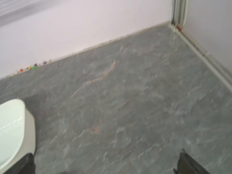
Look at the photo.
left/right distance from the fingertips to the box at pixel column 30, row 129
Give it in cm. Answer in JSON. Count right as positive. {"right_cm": -17.6}
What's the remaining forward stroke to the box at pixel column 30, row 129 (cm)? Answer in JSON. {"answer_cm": 19.6}
